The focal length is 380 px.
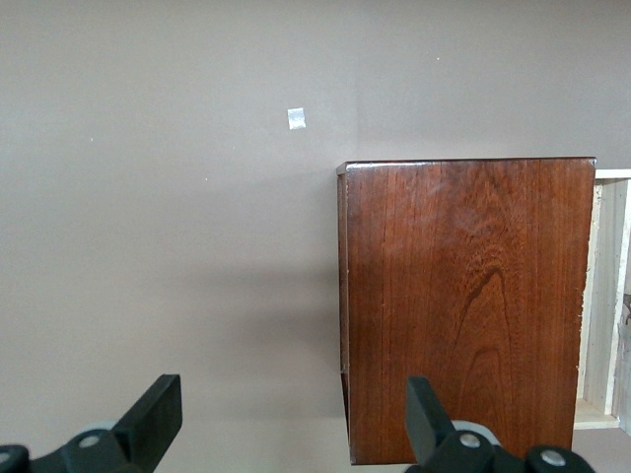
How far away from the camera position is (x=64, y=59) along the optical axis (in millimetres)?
561

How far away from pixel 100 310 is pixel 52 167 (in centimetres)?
23.8

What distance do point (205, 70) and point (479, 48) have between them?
0.409m

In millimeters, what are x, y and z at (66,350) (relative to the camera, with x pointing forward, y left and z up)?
(632, 420, -183)

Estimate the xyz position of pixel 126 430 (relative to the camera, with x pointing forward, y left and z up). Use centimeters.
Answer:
(11.5, 5.8, -5.7)

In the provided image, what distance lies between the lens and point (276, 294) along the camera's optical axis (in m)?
0.620

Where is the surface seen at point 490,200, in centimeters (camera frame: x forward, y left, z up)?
(39.1, -17.6, 4.1)

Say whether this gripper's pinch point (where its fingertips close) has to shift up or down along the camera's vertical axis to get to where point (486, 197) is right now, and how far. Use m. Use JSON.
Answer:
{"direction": "up", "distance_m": 0.107}

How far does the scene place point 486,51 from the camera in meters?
0.564

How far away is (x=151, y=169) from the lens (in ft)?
1.926

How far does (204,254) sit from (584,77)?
0.642m

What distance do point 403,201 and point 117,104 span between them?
46.1cm

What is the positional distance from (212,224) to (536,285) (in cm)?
45.1

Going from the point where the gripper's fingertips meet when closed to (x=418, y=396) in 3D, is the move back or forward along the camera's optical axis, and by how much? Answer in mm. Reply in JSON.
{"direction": "back", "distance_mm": 35}

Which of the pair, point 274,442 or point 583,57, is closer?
point 583,57

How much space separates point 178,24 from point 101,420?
656 millimetres

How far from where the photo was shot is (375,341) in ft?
1.352

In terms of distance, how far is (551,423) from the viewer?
43.0cm

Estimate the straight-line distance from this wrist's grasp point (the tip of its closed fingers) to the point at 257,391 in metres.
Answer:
0.527

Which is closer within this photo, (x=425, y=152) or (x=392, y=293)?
(x=392, y=293)

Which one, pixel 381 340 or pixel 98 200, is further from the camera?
pixel 98 200

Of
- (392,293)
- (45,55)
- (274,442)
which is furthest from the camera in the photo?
(274,442)

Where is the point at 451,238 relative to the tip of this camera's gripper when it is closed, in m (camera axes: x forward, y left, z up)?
(0.232, -0.148, 0.064)

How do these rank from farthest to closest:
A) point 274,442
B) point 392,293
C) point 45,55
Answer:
point 274,442 → point 45,55 → point 392,293

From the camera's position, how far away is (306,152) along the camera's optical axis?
23.04 inches

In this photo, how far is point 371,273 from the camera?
15.76 inches

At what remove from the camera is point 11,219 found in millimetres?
597
